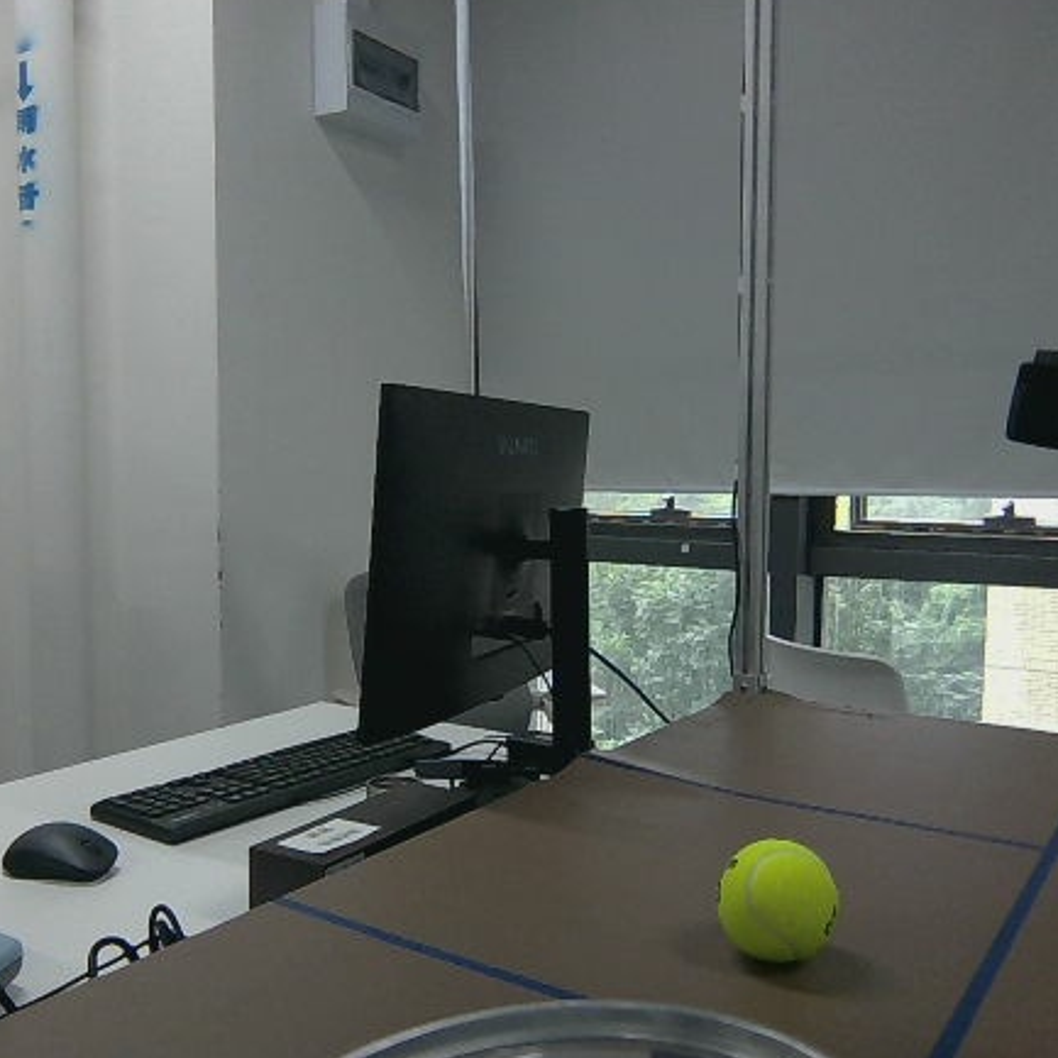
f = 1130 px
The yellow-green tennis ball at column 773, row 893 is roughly 6.5 cm across.
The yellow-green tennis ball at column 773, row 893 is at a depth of 63.0 cm.
